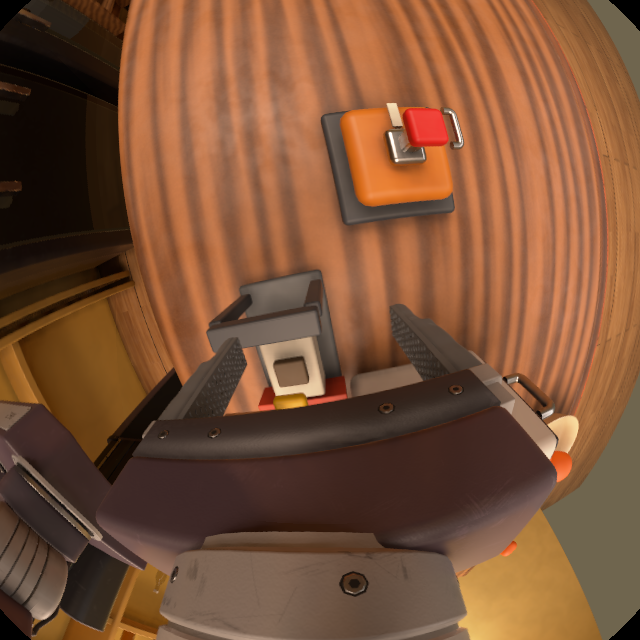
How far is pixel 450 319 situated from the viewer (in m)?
0.376

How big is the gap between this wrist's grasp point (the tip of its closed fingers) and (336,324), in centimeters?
19.8

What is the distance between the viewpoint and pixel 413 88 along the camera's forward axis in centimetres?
25.7

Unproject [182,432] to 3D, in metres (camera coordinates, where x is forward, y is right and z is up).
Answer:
(0.070, -0.044, -0.036)

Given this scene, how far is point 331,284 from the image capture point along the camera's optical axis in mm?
362

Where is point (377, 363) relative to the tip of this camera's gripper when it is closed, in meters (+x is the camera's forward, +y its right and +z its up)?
(0.217, 0.095, -0.057)

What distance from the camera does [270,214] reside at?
0.330 m

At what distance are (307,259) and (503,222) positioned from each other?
318 mm

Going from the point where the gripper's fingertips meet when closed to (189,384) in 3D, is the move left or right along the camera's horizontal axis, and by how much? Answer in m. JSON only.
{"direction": "left", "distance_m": 0.066}

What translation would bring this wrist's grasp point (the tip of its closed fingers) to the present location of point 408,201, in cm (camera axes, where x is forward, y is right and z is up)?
(8.5, 10.7, 15.1)

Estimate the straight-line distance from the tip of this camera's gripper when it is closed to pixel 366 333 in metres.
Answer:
0.213

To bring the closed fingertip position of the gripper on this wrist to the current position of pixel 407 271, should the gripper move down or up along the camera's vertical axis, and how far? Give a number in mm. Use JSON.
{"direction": "up", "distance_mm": 81}

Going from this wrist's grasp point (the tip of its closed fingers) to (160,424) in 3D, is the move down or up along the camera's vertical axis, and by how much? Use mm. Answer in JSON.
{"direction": "down", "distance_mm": 25}

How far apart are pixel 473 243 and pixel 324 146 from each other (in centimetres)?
25.8

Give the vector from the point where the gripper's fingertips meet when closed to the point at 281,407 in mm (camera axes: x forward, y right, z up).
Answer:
(53, -34, -72)

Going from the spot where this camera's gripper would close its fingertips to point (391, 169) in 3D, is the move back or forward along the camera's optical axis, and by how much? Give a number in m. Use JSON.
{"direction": "forward", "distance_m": 0.060}

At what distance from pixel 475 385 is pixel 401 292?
0.315 meters

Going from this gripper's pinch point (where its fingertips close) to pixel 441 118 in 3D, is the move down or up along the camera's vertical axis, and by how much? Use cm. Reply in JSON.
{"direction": "up", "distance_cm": 18.4}

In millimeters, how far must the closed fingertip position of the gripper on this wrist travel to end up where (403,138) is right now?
209

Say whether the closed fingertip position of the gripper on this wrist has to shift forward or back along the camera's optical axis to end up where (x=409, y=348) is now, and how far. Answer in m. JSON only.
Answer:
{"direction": "back", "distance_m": 0.042}
